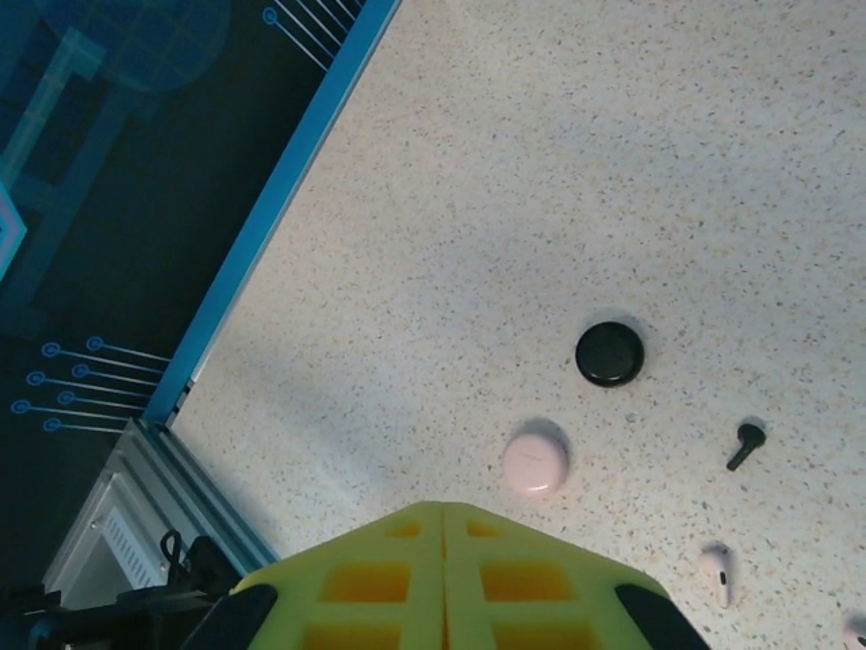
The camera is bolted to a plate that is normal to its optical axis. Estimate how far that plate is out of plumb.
56°.

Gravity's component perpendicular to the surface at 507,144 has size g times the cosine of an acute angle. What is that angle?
0°.

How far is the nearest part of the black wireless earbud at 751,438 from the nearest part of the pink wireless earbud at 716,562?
5 centimetres.

